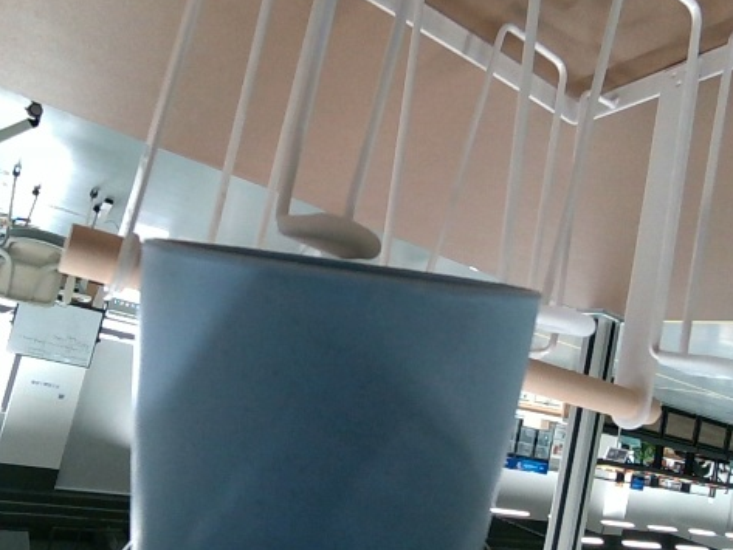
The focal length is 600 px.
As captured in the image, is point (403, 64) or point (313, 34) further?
point (403, 64)

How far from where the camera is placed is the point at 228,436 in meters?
0.090

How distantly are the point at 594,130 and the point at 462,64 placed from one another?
0.335ft

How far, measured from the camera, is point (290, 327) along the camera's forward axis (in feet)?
0.284

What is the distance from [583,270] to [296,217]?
2.113 ft

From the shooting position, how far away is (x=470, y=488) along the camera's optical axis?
0.325ft

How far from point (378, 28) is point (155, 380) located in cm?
27.8

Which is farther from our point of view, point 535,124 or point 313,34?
point 535,124

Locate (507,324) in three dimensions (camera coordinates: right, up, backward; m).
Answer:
(0.022, -0.008, -0.095)

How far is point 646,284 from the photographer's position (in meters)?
0.282

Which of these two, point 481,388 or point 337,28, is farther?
point 337,28

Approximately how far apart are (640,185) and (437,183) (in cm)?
16.6

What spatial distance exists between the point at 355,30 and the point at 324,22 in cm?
16.2

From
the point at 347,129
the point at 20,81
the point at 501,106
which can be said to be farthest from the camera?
the point at 20,81

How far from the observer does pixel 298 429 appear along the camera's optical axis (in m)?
0.089

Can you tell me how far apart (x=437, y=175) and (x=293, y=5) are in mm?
231

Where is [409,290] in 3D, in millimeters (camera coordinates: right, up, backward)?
(6, -2, -87)

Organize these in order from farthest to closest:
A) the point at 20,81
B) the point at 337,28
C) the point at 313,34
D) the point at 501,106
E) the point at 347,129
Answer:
the point at 20,81 → the point at 347,129 → the point at 501,106 → the point at 337,28 → the point at 313,34

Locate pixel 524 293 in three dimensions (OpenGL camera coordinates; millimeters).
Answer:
(25, -3, -97)

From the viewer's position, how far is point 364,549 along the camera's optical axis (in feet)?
0.308

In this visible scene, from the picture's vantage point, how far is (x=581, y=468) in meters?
0.970

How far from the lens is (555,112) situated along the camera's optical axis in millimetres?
343

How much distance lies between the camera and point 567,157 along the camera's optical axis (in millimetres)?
423
